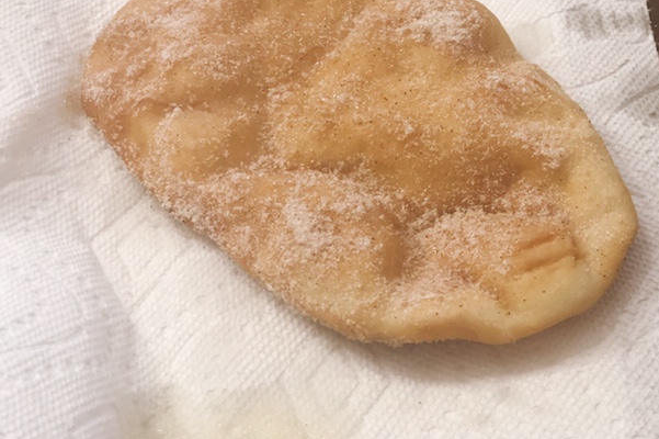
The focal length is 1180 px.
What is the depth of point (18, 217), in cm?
40.2
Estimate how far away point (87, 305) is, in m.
0.384
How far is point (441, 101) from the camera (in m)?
0.403
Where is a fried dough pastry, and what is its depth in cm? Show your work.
Position in the image: (362, 144)
Opposite edges: (112, 21), (616, 267)
Span in the image = sqrt((616 - 112)^2 + (267 - 21)^2) = 561 px
Physical span: about 19.0 cm
Distance from the camera = focal length * physical span / span in the image = 1180 * 19.0 / 561 = 40.0 cm
